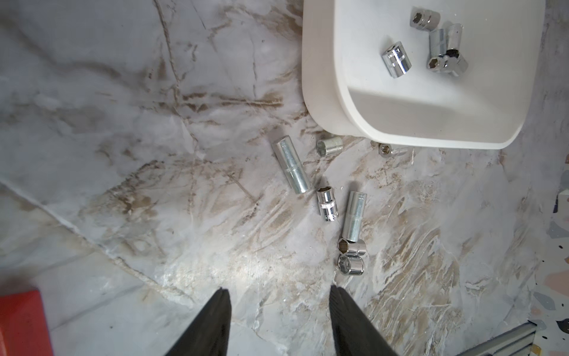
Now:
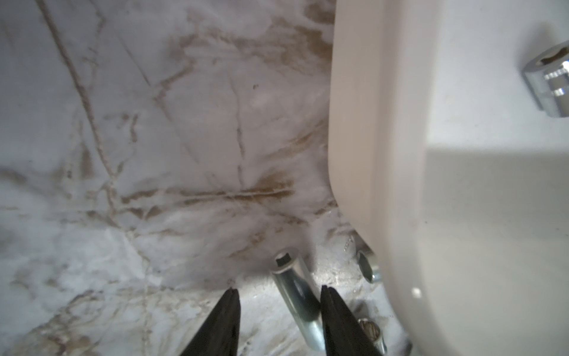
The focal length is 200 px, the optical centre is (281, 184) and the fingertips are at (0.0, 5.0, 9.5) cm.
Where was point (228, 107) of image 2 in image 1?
[248, 50]
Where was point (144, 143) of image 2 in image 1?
[200, 63]
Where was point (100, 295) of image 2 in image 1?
[162, 164]
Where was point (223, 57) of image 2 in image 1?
[246, 21]
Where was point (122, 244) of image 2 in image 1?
[181, 128]
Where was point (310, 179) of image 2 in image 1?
[291, 98]
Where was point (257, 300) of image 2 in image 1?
[263, 173]
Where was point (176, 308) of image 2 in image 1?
[213, 177]
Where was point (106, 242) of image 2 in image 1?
[170, 125]
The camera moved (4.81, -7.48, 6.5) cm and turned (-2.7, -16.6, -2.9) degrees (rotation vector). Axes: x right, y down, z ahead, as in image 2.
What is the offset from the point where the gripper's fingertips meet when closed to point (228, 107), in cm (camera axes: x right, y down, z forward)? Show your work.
Match in image 1: (248, 50)
Lens distortion: small
Corrected for the turn = (248, 50) rotated by (2.7, 16.6, 2.9) degrees = (314, 36)
Disparity in x = 314 - 228 = 86 px
Pixels from centre = 314 - 281 = 33 px
Depth = (focal length * move right - pixels from centre * move ahead) / disparity = (200 * 4.81 - 33 * 6.5) / 86 = (962 - 214.5) / 86 = 747.5 / 86 = 8.7 cm
Right of the camera: about -2.3 cm
Down from the camera: about -3.1 cm
Offset = (right, down, depth) - fingertips = (-2.3, -3.1, 8.7) - (0.0, 5.0, 9.5) = (-2.3, -8.1, -0.8) cm
Between the fingers? no
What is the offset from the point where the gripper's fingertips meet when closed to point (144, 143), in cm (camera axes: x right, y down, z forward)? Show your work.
Match in image 1: (200, 63)
Lens distortion: small
Corrected for the turn = (200, 63) rotated by (2.7, 16.6, 2.9) degrees = (267, 56)
Disparity in x = 267 - 144 = 123 px
Pixels from centre = 267 - 281 = -14 px
Depth = (focal length * move right - pixels from centre * move ahead) / disparity = (200 * 4.81 - (-14) * 6.5) / 123 = (962 - (-91)) / 123 = 1053 / 123 = 8.6 cm
Right of the camera = (x - centre x) * depth / focal length = (144 - 281) * 8.6 / 200 = -5.9 cm
Down from the camera = (y - centre y) * depth / focal length = (143 - 184) * 8.6 / 200 = -1.8 cm
Offset = (right, down, depth) - fingertips = (-5.9, -1.8, 8.6) - (0.0, 5.0, 9.5) = (-5.9, -6.8, -0.9) cm
Between the fingers? no
